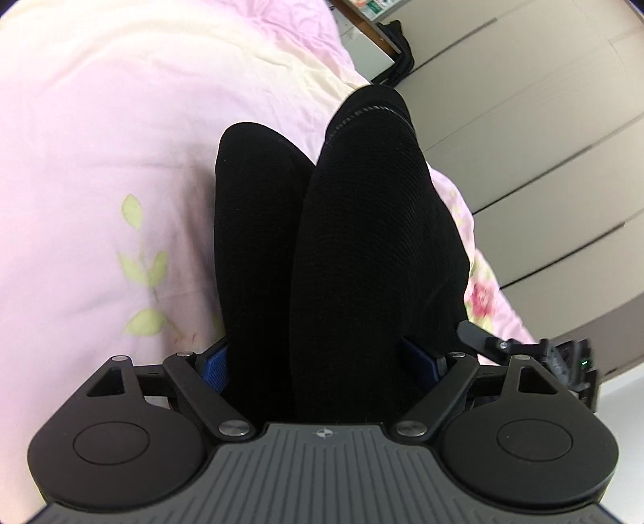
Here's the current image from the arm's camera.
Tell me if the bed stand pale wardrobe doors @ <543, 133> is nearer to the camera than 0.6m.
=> No
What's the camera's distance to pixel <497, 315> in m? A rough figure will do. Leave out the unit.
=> 0.5
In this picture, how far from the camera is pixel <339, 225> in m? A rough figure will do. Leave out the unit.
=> 0.1
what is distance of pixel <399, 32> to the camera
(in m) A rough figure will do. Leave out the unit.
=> 1.5
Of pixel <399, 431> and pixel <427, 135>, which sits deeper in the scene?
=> pixel <427, 135>
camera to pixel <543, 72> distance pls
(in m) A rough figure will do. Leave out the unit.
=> 1.1
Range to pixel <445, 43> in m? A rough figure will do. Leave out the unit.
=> 1.5
